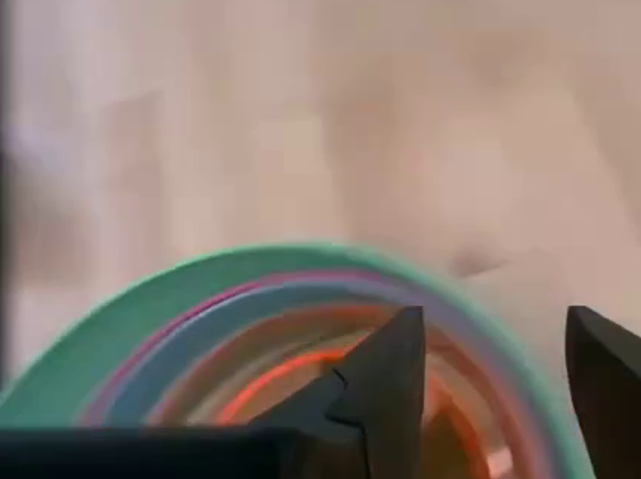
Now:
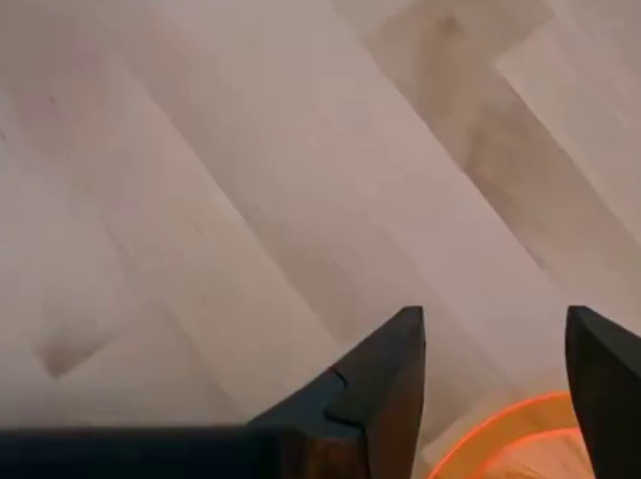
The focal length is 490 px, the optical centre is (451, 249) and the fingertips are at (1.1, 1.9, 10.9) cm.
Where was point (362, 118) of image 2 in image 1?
out of view
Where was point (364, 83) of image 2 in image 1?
out of view
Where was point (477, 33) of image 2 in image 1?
out of view
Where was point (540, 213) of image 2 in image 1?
out of view
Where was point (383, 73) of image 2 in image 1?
out of view
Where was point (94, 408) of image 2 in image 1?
[480, 309]
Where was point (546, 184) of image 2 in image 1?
out of view
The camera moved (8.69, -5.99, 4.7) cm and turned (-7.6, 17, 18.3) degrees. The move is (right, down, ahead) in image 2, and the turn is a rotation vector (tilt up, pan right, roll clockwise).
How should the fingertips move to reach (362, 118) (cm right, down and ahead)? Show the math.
In image 1: out of view, so can't triangulate
Depth ≈ 22.3 cm
Right of the camera = (x - centre x) · depth / focal length = (362 - 451) · 22.3 / 490 = -4.1 cm
Down from the camera = (y - centre y) · depth / focal length = (118 - 249) · 22.3 / 490 = -6.0 cm
From the fingertips = (right, down, depth) - fingertips = (-4.1, -6.0, 22.3) - (1.1, 1.9, 10.9) = (-5.2, -7.9, 11.4) cm
If I closed now, would that point be between the fingertips? no
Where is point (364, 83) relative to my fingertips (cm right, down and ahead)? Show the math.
In image 1: out of view, so can't triangulate
Depth ≈ 22.6 cm
Right of the camera = (x - centre x) · depth / focal length = (364 - 451) · 22.6 / 490 = -4.0 cm
Down from the camera = (y - centre y) · depth / focal length = (83 - 249) · 22.6 / 490 = -7.7 cm
From the fingertips = (right, down, depth) - fingertips = (-4.0, -7.7, 22.6) - (1.1, 1.9, 10.9) = (-5.1, -9.6, 11.7) cm
If I closed now, would that point be between the fingertips? no
